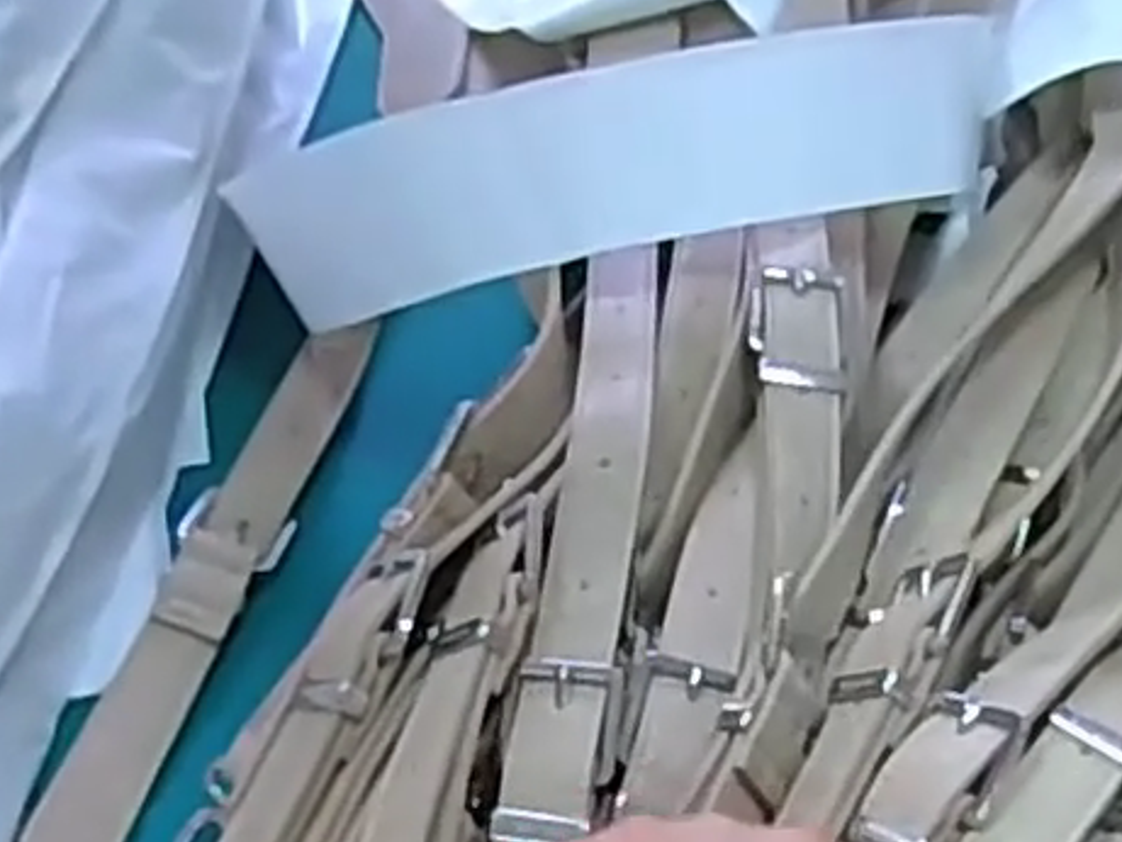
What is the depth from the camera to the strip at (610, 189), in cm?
54.2
